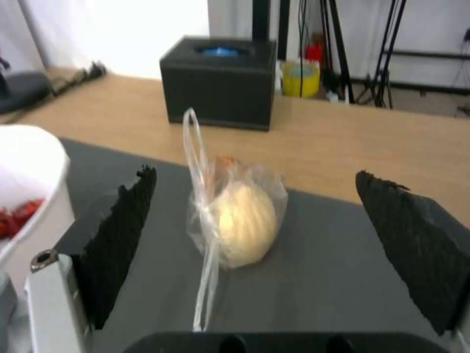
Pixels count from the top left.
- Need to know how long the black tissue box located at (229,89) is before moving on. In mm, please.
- 203 millimetres
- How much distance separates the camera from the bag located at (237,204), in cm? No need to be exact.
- 26 centimetres
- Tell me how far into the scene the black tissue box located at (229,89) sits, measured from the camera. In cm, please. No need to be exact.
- 42 centimetres
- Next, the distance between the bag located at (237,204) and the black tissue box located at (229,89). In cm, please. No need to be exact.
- 21 centimetres
